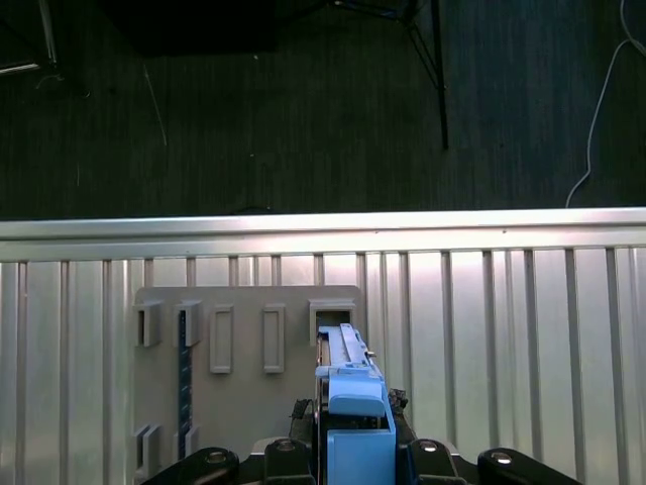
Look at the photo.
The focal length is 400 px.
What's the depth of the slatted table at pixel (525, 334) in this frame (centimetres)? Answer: The depth is 37.1 cm.
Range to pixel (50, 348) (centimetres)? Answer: Close to 36.4 cm.
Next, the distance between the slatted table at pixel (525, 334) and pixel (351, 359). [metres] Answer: Approximately 0.267 m.
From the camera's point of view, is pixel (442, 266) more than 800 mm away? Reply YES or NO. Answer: NO
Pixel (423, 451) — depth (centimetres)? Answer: I'd say 10.8 cm.
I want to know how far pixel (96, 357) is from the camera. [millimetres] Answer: 364 mm or so.
